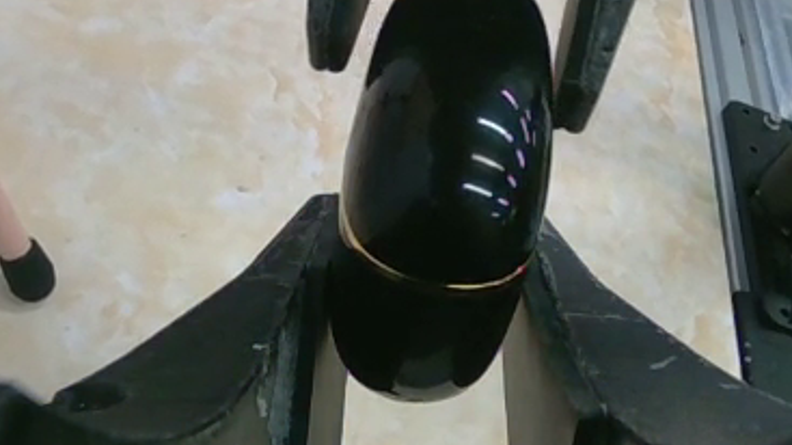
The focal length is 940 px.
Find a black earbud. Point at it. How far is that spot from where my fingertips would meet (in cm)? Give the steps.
Where the fingertips would meet: at (420, 227), depth ≈ 14.9 cm
Black earbud: at (447, 165), depth ≈ 10.3 cm
Forward = object depth - fingertip depth = 10.3 - 14.9 = -4.6 cm
Right of the fingertips ≈ 0.3 cm
Down from the fingertips ≈ -1.3 cm
Total distance = √(forward² + right² + down²) = √((-4.6)² + 0.3² + (-1.3)²) = 4.8 cm
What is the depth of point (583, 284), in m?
0.105
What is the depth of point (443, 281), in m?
0.101
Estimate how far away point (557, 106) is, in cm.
12.0
